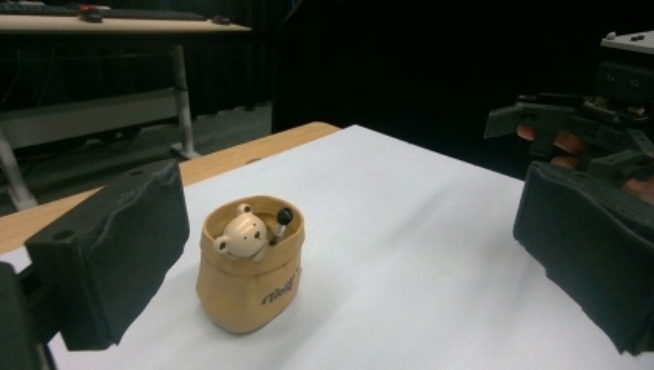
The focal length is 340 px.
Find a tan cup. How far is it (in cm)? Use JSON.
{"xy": [246, 289], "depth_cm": 23.4}
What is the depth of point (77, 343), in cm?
6.1
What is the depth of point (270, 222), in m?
0.291
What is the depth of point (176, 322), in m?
0.260
